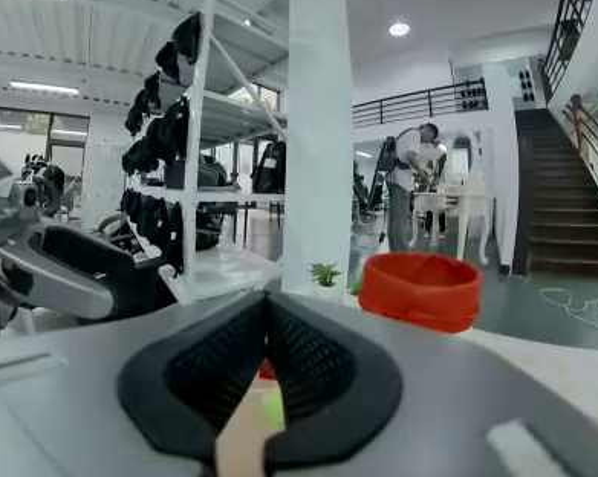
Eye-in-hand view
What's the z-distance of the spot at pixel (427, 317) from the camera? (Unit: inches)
approximately 11.0in
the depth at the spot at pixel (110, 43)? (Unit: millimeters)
approximately 1648mm
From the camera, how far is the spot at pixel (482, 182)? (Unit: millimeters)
approximately 2266mm
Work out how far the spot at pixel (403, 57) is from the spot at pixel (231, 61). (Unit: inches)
approximately 273.6in
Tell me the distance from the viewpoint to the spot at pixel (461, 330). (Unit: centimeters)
approximately 28.3cm
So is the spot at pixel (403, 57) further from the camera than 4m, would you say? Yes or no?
yes
